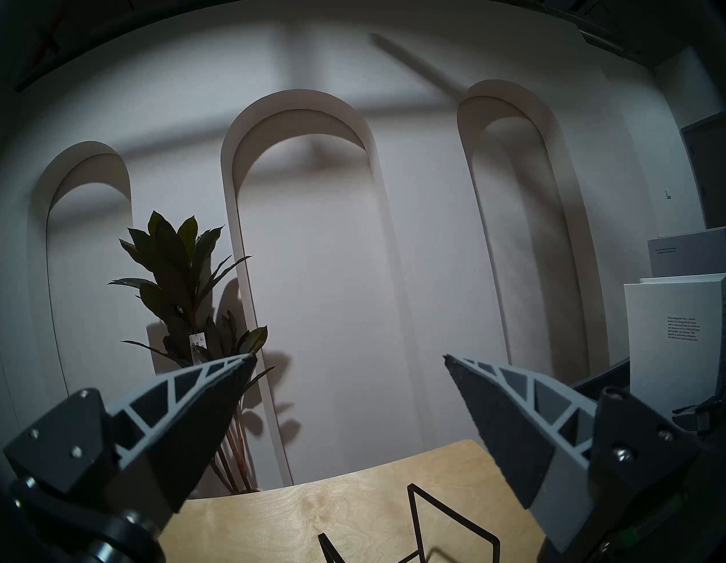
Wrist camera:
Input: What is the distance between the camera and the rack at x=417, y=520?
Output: 28.0 cm
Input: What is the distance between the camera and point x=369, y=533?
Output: 35.8 cm
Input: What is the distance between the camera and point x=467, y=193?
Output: 148.6 cm
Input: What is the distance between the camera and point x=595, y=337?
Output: 168.3 cm
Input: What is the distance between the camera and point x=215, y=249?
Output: 127.5 cm
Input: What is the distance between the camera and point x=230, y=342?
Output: 121.7 cm
